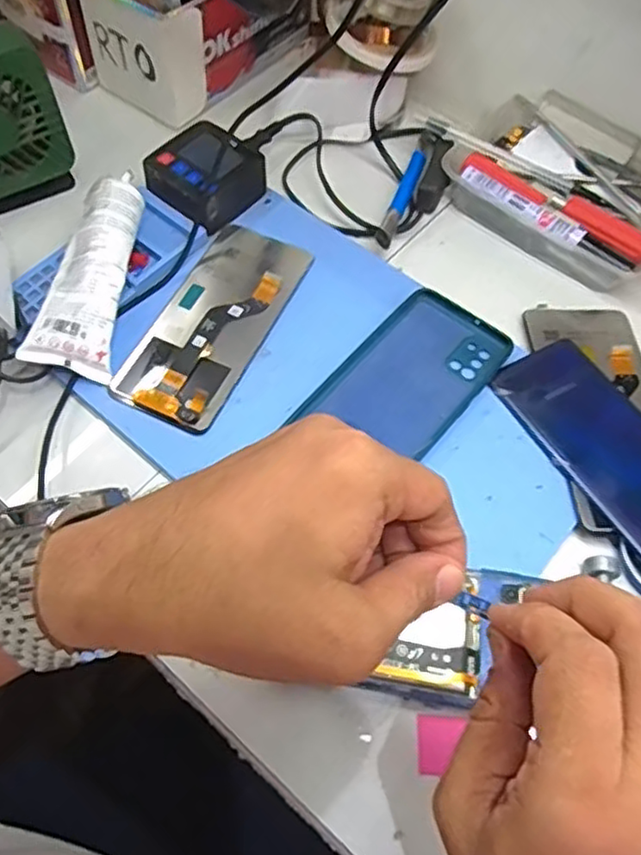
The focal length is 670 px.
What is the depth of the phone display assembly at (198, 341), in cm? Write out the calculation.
Endpoints: (266, 236), (153, 415)
True span ≈ 14.2 cm
Apparent span = √((266 - 153)² + (415 - 236)²) = 212 px
Distance = focal length · true span / apparent span = 670 · 14.2 / 212 = 44.9 cm
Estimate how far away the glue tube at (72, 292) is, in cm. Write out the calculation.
Endpoints: (125, 174), (70, 371)
True span ≈ 13.4 cm
Apparent span = √((125 - 70)² + (371 - 174)²) = 205 px
Distance = focal length · true span / apparent span = 670 · 13.4 / 205 = 43.8 cm
